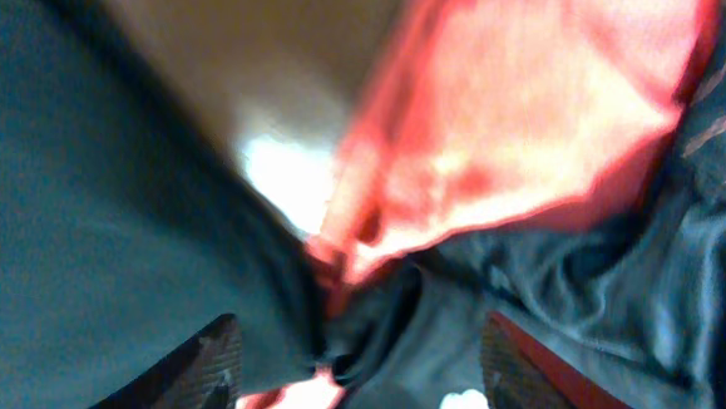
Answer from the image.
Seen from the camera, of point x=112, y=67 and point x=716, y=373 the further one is point x=716, y=373.
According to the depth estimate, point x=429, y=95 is 0.104 meters from the camera.
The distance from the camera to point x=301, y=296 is 0.128 meters.
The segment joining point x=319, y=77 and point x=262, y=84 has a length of 0.014 meters.
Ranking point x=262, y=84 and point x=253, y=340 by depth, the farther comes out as point x=253, y=340.
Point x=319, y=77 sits 0.099 meters from the camera.
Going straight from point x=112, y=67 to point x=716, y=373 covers 0.228 meters.
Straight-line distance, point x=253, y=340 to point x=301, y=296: 0.022 meters.
